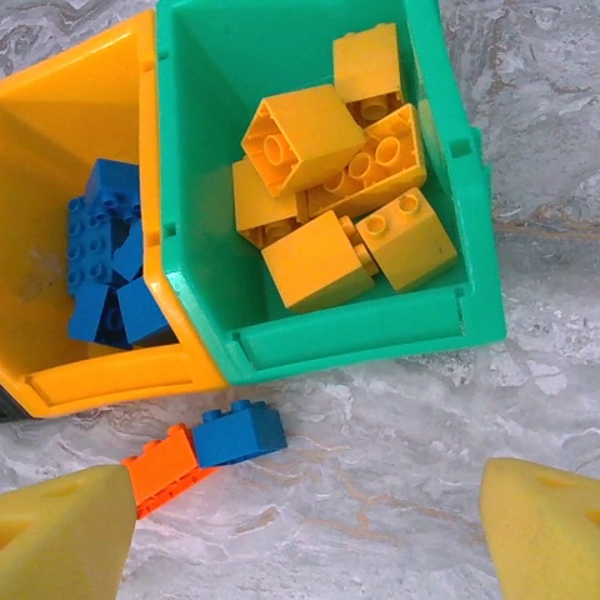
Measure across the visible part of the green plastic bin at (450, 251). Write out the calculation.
Physical size ≈ 12.2 cm
Edge pixels: (162, 196), (483, 163)
Size in the image = √((483 - 162)² + (196 - 163)²) = 323 px
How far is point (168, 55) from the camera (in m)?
0.22
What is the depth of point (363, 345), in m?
0.20
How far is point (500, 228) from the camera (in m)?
0.23
